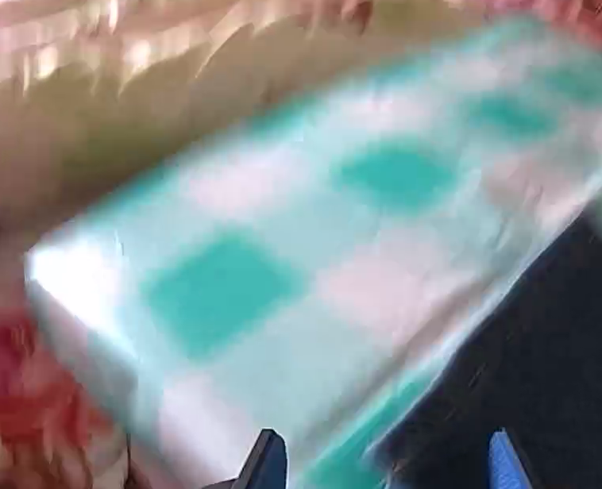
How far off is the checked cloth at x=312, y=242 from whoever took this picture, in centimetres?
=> Depth: 22.1 cm.
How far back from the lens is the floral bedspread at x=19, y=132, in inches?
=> Somewhere near 14.6 in.
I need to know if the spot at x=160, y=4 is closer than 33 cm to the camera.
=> No.
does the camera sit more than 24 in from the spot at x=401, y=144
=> No.
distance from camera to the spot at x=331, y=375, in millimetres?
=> Its depth is about 169 mm.
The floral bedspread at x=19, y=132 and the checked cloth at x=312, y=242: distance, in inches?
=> ~12.3 in
